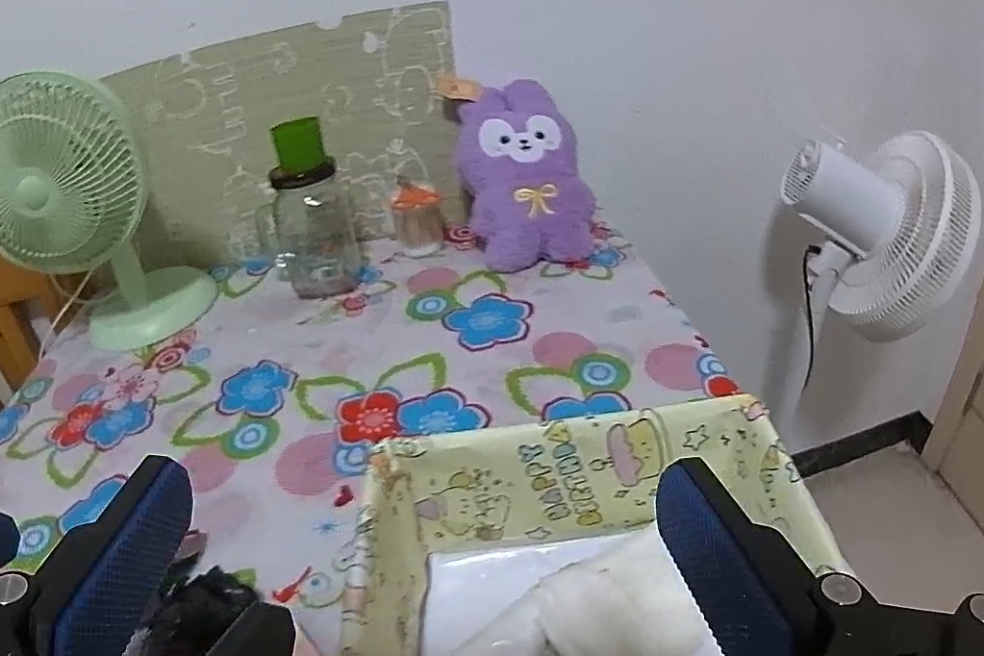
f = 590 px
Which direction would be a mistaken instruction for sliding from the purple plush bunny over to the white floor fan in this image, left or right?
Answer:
left
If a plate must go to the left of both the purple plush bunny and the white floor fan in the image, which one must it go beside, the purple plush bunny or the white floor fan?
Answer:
the purple plush bunny
